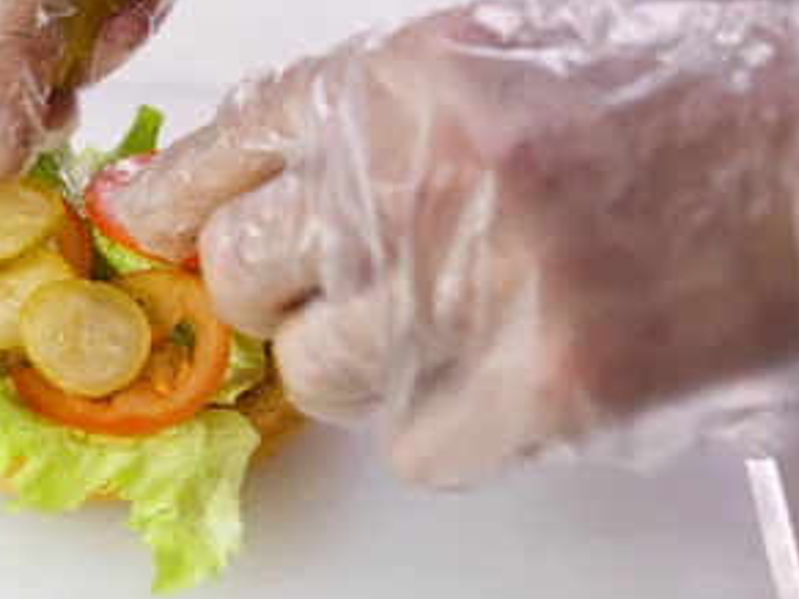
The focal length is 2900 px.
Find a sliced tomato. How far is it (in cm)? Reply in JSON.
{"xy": [157, 380], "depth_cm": 74.2}
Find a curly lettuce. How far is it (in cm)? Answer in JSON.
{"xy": [6, 427], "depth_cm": 72.4}
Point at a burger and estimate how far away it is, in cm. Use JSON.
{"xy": [50, 350], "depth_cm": 73.1}
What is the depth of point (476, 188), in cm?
59.3
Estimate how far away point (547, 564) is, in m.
0.742
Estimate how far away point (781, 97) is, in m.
0.602
